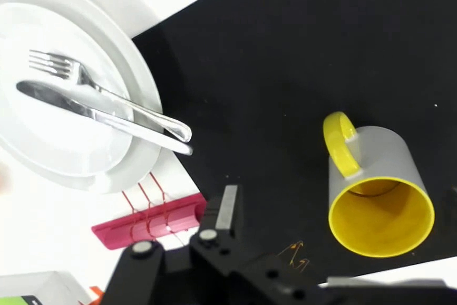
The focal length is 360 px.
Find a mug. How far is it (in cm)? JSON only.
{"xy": [382, 213], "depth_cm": 34.9}
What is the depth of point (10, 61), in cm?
38.4
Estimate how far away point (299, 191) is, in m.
0.411
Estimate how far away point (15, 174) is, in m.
0.491
